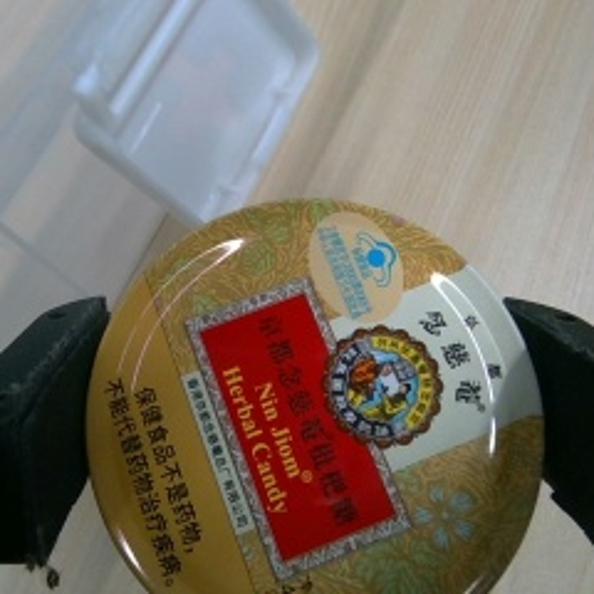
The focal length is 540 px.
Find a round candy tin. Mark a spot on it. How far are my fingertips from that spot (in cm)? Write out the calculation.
Where the fingertips would meet: at (300, 333), depth ≈ 11.4 cm
Round candy tin: at (315, 417), depth ≈ 7.4 cm
Forward = object depth − fingertip depth = 7.4 − 11.4 = -4.0 cm
Right of the fingertips ≈ -0.1 cm
Down from the fingertips ≈ 0.9 cm
Straight-line distance = √(forward² + right² + down²) = √((-4.0)² + (-0.1)² + 0.9²) = 4.1 cm
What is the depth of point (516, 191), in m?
0.205
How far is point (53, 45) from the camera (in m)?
0.235
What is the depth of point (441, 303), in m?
0.078
